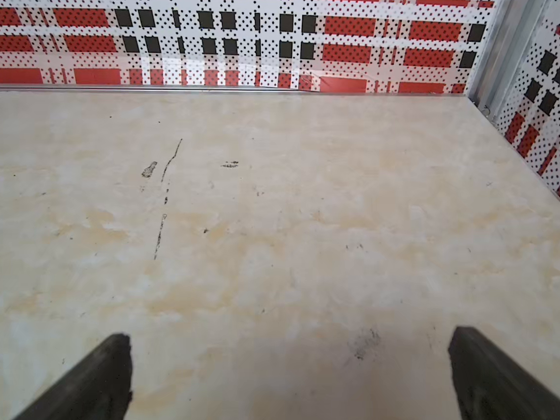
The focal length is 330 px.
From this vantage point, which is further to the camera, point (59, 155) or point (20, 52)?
point (20, 52)

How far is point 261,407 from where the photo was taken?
185mm

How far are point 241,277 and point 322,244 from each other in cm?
6.5

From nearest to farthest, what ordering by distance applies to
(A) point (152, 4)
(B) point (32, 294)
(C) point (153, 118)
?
(B) point (32, 294) < (C) point (153, 118) < (A) point (152, 4)

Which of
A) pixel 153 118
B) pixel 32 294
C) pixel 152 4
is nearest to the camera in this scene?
pixel 32 294

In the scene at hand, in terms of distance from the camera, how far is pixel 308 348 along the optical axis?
205mm

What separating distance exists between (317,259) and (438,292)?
0.278ft

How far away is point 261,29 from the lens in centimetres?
43.0

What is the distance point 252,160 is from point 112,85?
0.297 meters

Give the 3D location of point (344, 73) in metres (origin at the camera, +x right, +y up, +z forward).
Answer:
(0.094, 0.186, 0.455)

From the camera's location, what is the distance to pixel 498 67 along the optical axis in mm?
417

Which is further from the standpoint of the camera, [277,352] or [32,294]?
[32,294]

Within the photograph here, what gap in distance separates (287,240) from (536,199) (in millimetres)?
230

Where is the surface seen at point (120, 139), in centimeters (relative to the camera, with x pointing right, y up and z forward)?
(-16.8, 7.1, 34.8)

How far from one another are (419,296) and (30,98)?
0.476 meters

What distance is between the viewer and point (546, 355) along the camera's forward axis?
20.2 centimetres

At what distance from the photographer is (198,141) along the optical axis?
345mm

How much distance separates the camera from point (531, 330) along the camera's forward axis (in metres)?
0.212

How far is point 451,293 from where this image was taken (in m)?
0.229

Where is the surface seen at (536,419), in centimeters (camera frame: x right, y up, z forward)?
(5.0, -3.8, 6.7)

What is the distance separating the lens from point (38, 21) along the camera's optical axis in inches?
16.82

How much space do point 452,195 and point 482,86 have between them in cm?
24.6

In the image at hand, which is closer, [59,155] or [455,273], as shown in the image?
[455,273]
